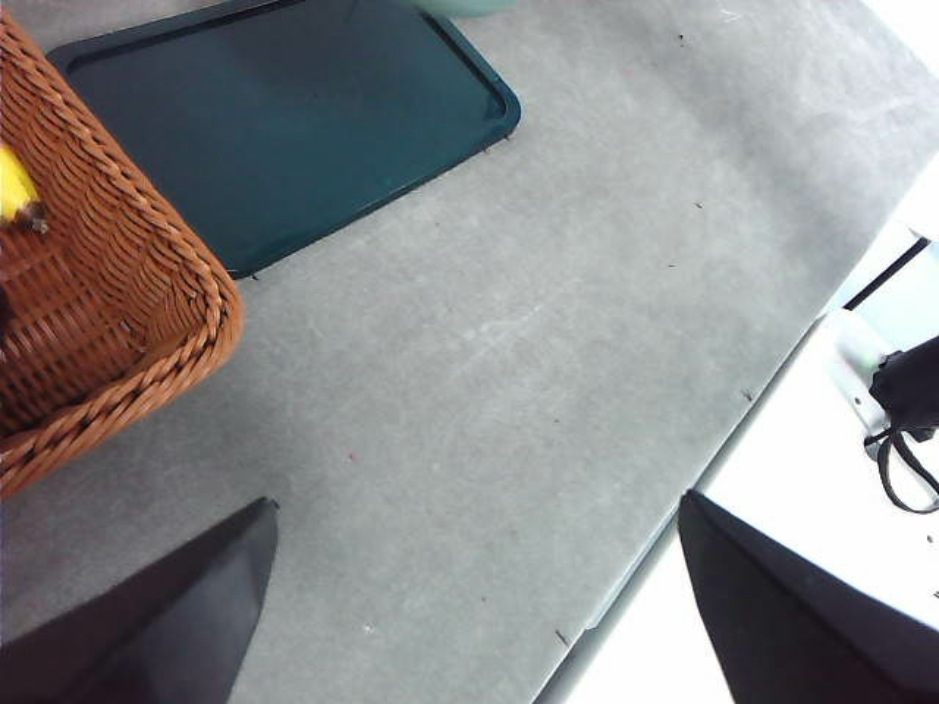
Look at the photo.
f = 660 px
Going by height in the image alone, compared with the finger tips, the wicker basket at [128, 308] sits higher.
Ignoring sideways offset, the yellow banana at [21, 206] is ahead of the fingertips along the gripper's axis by 7 in.
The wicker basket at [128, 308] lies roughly 10 in from the fingertips.
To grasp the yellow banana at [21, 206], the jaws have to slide left.
